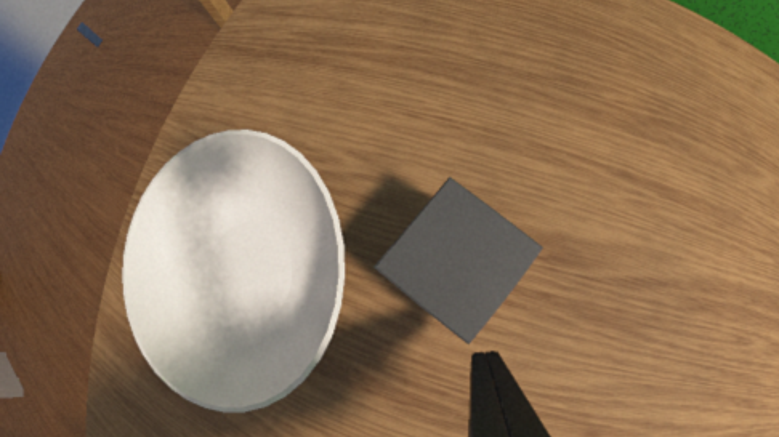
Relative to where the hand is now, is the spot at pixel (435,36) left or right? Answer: Left
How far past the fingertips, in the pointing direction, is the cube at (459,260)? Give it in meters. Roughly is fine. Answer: 0.02 m
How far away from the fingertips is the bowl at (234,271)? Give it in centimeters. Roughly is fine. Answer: 18 cm
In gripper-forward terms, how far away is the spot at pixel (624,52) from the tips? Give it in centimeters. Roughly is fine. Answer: 15 cm
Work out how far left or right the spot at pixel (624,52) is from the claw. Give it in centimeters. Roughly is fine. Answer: Right: 15 cm
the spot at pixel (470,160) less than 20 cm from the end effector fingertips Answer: Yes
